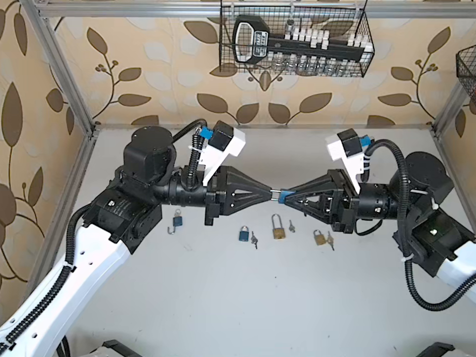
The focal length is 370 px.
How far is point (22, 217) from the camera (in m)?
0.925
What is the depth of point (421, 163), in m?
0.513
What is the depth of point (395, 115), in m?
1.230
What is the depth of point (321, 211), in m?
0.572
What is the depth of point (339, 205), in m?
0.556
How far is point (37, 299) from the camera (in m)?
0.427
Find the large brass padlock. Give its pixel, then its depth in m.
(279, 232), 0.978 m
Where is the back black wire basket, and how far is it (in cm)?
(286, 33), 83.3 cm
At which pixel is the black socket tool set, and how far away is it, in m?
(300, 49), 0.847 m
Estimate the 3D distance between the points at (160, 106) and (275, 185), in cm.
73.7
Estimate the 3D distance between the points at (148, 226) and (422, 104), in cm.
103.8
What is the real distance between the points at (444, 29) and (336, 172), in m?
0.674
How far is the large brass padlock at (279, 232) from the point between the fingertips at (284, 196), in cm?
41.6
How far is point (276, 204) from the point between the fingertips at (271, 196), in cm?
1.6
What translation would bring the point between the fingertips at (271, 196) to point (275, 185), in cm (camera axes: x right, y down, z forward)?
0.7, -1.6, 0.4
